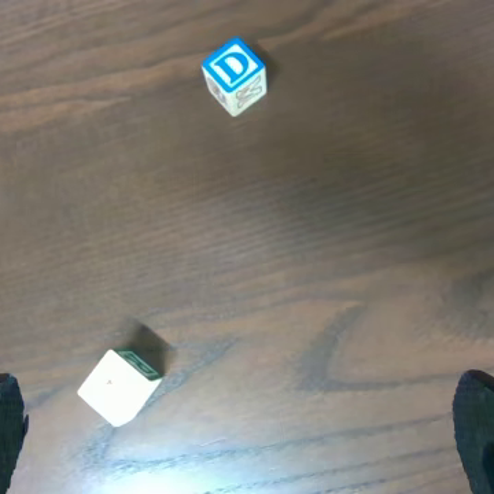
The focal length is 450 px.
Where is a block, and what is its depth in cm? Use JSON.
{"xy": [233, 69], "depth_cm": 27.5}
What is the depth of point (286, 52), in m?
0.306
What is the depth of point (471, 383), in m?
0.088
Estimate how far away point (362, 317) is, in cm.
26.5
